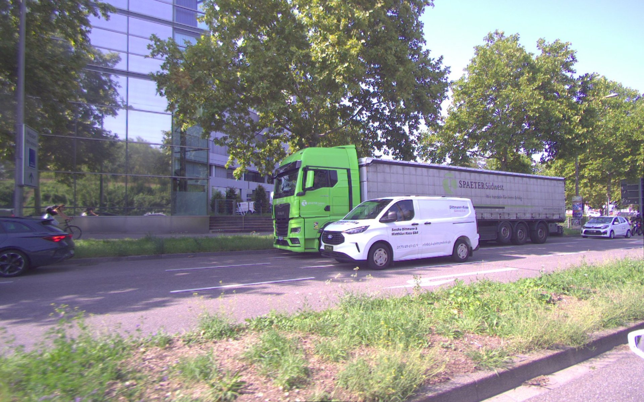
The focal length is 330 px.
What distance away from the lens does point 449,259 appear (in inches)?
406

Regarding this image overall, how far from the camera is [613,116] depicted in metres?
27.9

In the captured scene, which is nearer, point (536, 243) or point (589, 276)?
point (589, 276)

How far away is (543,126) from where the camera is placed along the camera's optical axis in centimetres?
1952

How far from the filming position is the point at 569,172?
3040 centimetres

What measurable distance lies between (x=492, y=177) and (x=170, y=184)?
1904cm

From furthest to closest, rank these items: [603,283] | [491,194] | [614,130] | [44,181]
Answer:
[614,130]
[44,181]
[491,194]
[603,283]

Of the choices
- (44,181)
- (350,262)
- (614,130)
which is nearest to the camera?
(350,262)

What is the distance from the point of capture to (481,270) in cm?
810

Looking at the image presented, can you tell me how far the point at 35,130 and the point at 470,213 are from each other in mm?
14975

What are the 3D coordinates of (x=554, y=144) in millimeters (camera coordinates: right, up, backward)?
(15977, 3953, -22900)

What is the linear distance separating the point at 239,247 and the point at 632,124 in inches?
1279

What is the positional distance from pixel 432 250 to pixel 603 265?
374cm

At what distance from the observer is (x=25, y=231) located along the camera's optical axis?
8092 mm

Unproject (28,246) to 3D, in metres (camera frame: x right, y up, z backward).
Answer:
(-7.21, -1.02, -8.03)

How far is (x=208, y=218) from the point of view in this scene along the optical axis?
23588mm

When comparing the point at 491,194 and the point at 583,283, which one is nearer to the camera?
the point at 583,283

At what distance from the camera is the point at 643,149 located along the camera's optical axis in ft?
90.1

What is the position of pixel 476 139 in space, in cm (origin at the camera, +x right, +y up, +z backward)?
(1036, 421, -2256)

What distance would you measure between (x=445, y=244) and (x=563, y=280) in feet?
14.2

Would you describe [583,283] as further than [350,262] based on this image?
No

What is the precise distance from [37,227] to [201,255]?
451cm

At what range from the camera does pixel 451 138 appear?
936 inches
